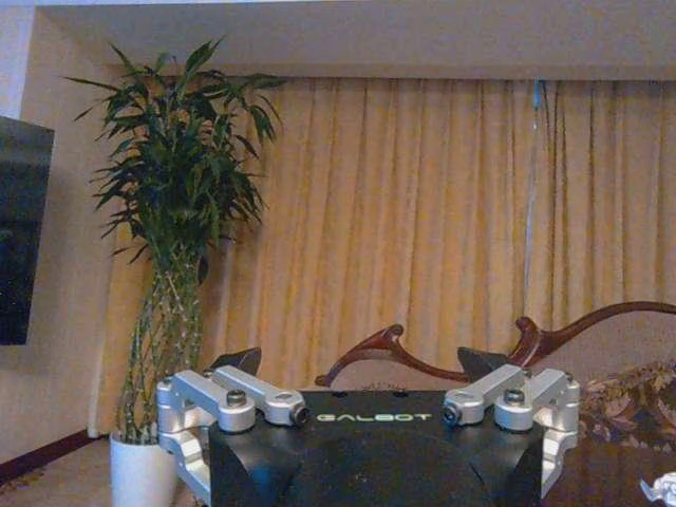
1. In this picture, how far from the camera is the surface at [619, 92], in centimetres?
236.6 cm.
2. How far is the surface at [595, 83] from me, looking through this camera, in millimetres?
2388 mm.
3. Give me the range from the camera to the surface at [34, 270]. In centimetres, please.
174.5 cm.
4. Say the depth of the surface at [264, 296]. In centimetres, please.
247.6 cm.
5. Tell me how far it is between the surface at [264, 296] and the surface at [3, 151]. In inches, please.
54.6 in.
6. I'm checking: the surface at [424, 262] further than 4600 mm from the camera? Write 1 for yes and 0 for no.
0
